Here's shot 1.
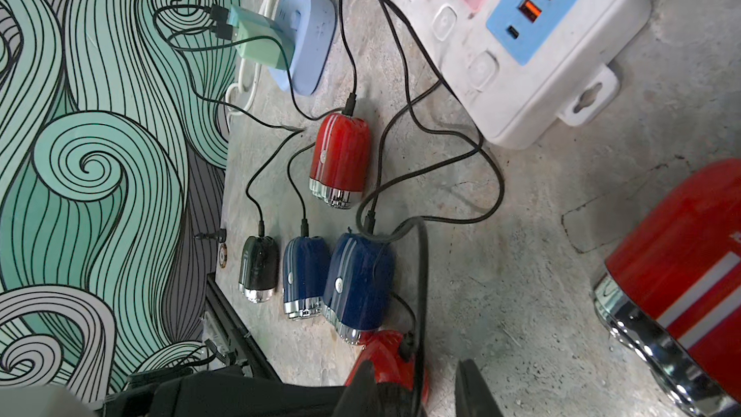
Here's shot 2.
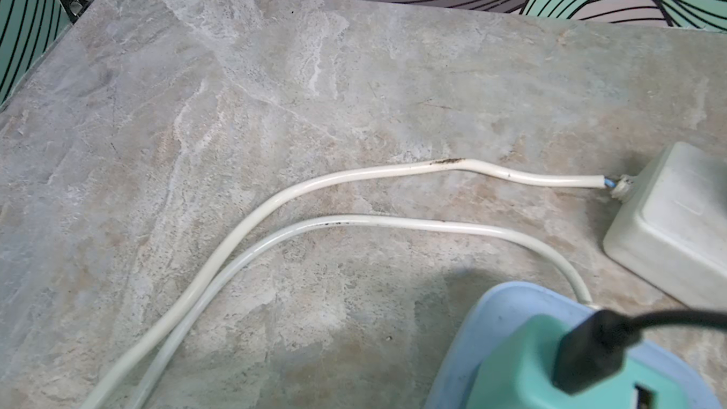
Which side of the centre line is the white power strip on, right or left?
right
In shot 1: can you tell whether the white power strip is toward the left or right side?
right
